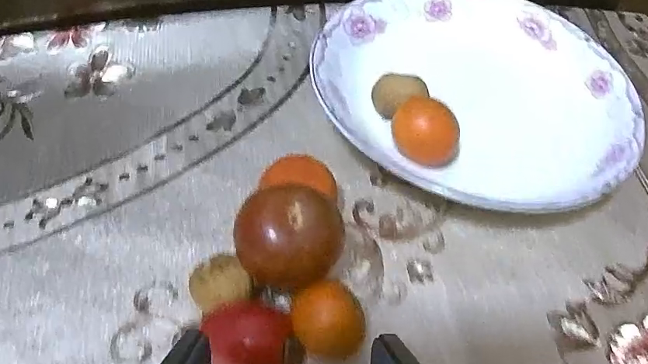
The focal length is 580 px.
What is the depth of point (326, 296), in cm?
20.5
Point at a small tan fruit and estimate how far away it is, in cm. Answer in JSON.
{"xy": [218, 284], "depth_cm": 21.5}
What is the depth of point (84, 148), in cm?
28.6
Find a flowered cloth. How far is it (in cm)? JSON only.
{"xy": [15, 170], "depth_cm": 27.5}
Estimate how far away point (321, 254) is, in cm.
20.7
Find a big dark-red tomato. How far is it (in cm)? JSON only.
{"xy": [288, 237], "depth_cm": 20.3}
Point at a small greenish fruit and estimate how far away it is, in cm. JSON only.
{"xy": [397, 92], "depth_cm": 27.6}
